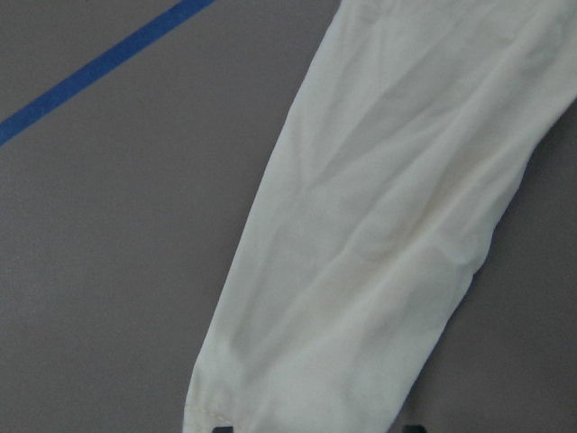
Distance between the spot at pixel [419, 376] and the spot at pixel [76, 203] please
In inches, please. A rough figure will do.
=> 6in
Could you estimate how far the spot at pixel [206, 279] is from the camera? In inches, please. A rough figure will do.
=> 7in
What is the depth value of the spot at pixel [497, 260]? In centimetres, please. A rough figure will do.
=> 17cm
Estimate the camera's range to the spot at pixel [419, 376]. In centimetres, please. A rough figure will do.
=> 17cm
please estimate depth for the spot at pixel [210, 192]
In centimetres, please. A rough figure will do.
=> 18cm
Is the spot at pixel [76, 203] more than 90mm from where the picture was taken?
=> yes
